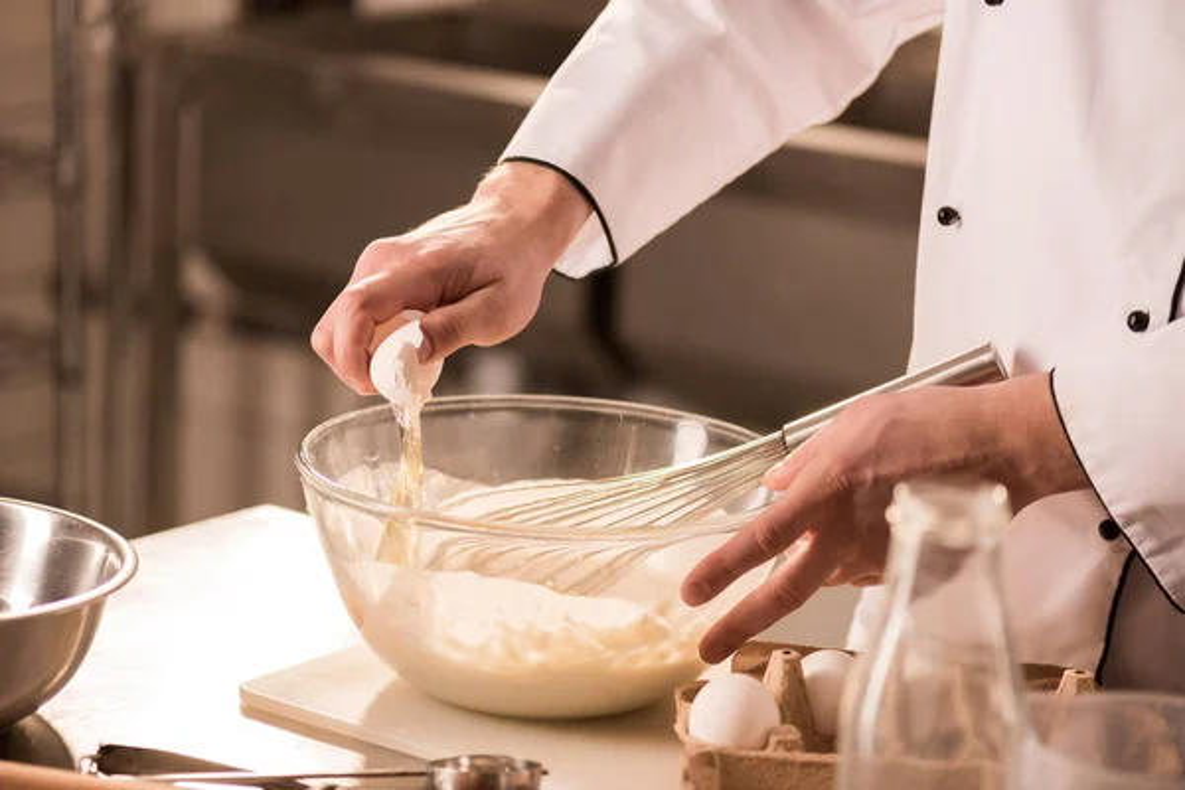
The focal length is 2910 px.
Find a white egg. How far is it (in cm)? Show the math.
Location: (733, 711)
Edge pixels: (688, 713), (777, 711)
Apparent span = √((777 - 688)² + (713 - 711)²) = 89 px
True span ≈ 4.1 cm
Distance from the camera = focal length × true span / apparent span = 2910 × 4.1 / 89 = 134.1 cm
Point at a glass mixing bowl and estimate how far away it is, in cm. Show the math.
Location: (518, 573)
Edge pixels: (309, 506), (735, 601)
Apparent span = √((735 - 309)² + (601 - 506)²) = 436 px
True span ≈ 22.1 cm
Distance from the camera = focal length × true span / apparent span = 2910 × 22.1 / 436 = 147.5 cm
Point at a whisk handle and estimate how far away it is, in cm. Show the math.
Location: (923, 378)
Edge pixels: (783, 431), (998, 356)
Apparent span = √((998 - 783)² + (431 - 356)²) = 228 px
True span ≈ 11.8 cm
Distance from the camera = focal length × true span / apparent span = 2910 × 11.8 / 228 = 150.6 cm
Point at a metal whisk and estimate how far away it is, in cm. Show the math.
Location: (652, 498)
Edge pixels: (423, 565), (1000, 364)
Apparent span = √((1000 - 423)² + (565 - 364)²) = 611 px
True span ≈ 31.6 cm
Distance from the camera = focal length × true span / apparent span = 2910 × 31.6 / 611 = 150.5 cm
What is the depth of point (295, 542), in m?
1.823
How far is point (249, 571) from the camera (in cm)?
175.5
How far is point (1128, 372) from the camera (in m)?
1.459
